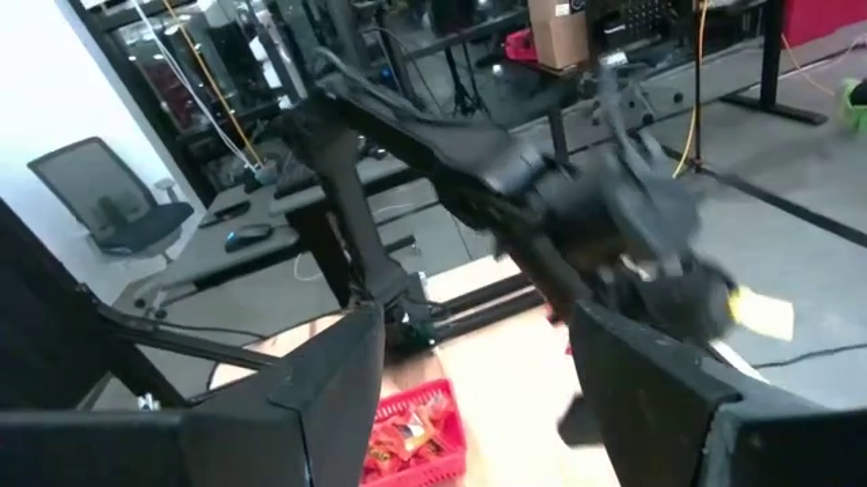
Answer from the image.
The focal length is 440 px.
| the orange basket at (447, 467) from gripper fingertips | 45 centimetres |
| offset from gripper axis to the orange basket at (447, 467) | left 1 centimetre, then down 35 centimetres |
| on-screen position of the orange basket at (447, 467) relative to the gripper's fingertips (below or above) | below |
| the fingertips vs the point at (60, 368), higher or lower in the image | higher |
